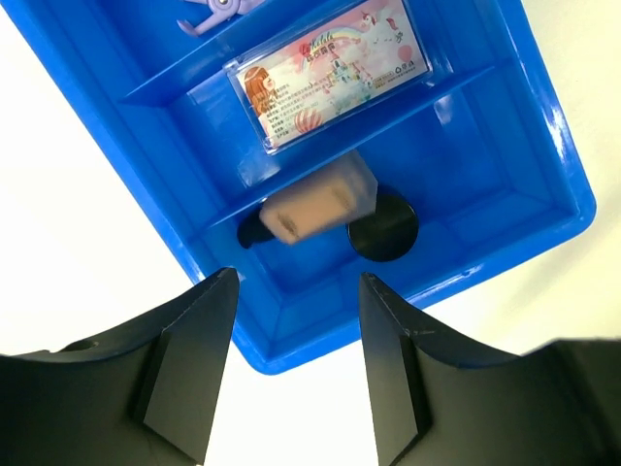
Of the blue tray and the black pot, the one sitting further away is the black pot.
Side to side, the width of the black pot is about 4.6 centimetres.
